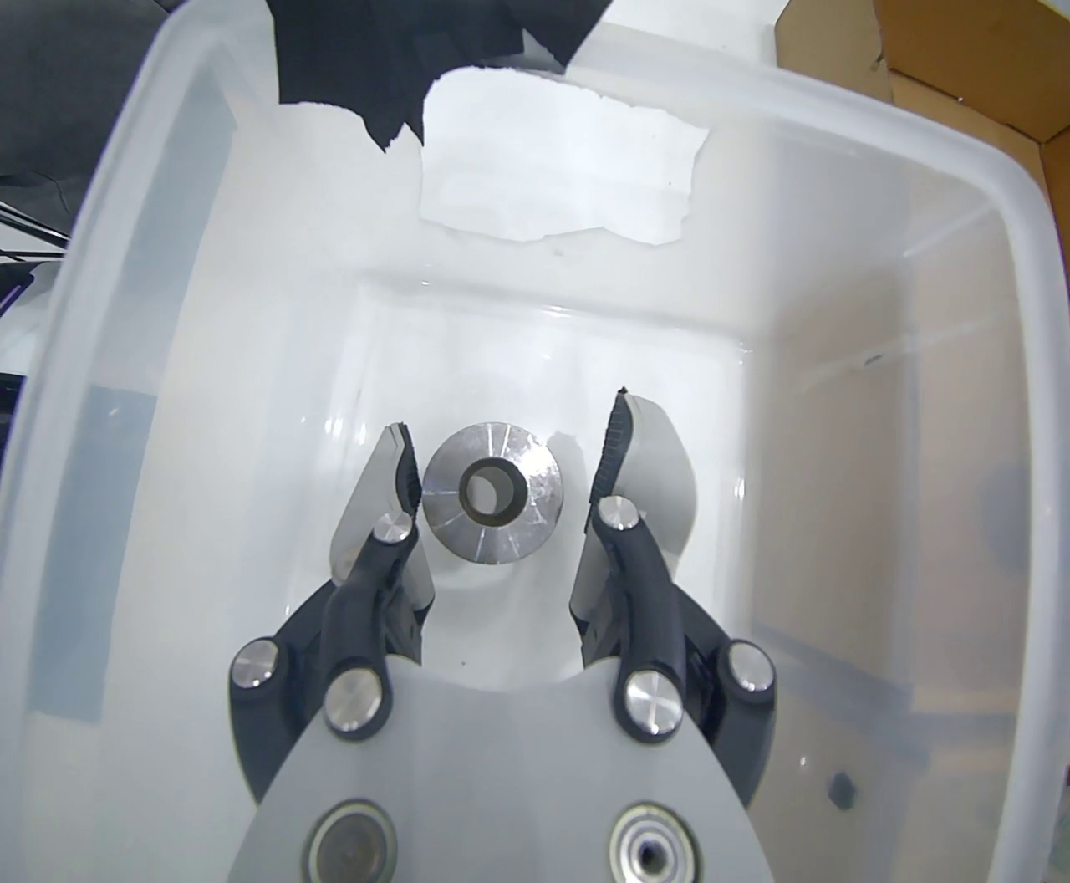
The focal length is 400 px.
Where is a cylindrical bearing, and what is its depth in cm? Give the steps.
Pixel: (491, 486)
Opposite edges: (492, 422), (492, 563)
Size in pixels = 563 - 422 = 141 px
Real size ~ 3.7 cm
Distance = focal length * real size / size in pixels = 400 * 3.7 / 141 = 10.5 cm
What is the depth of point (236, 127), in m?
0.084
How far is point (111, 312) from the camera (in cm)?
6.3
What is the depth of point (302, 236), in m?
0.131
